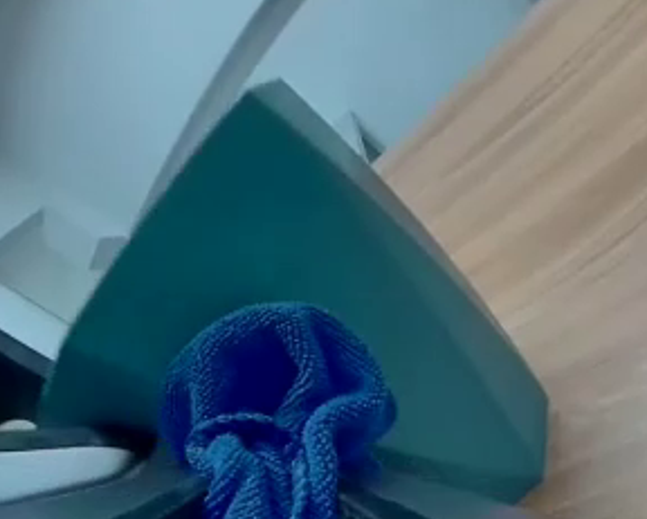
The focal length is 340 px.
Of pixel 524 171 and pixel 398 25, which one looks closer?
pixel 524 171

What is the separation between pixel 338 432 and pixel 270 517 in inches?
1.14

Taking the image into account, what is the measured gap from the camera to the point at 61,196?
7.472 ft

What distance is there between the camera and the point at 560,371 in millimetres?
237

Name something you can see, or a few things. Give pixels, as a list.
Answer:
- blue cloth (270, 412)

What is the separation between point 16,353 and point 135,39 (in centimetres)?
237.8

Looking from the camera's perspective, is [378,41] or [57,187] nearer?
[378,41]

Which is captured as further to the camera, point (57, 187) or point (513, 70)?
point (57, 187)

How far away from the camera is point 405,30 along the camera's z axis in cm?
179.8

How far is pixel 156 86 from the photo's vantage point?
189.8 centimetres

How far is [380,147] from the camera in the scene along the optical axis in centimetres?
218.7

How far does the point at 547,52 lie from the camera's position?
0.534 metres

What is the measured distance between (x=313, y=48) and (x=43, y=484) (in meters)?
2.232

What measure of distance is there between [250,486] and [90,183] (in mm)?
2861

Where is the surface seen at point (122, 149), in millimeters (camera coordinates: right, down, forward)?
(-1388, -812, 2116)

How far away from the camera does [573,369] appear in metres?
0.230

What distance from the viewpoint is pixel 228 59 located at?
1.868 m

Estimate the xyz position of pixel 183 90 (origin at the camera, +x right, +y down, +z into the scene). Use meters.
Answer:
(-0.841, -1.074, 1.925)
